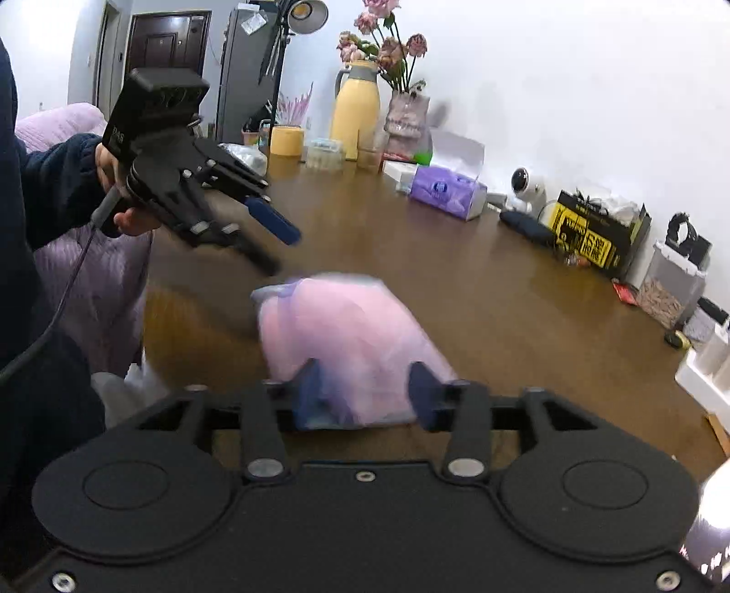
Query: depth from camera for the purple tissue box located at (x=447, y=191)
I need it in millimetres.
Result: 596 millimetres
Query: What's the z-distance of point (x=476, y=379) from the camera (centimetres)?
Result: 26.1 centimetres
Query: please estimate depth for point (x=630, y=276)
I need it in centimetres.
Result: 42.1 centimetres
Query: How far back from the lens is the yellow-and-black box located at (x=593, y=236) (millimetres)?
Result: 460 millimetres
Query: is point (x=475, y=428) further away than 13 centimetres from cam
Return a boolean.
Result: false
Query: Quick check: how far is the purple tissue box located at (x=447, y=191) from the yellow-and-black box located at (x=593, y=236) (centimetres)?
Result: 27.5 centimetres
